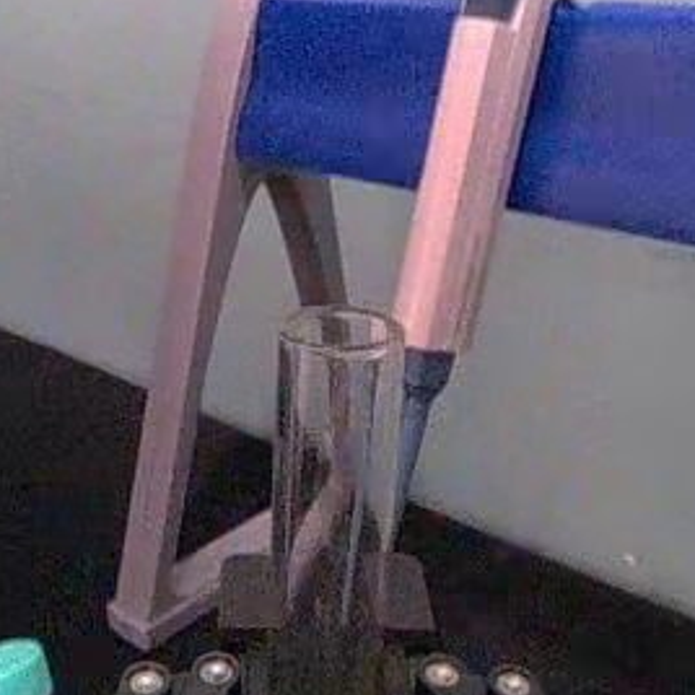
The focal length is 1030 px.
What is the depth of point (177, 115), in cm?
60.4
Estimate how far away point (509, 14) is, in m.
0.30
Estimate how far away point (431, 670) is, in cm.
13.7
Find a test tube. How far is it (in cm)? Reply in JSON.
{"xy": [341, 351], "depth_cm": 12.7}
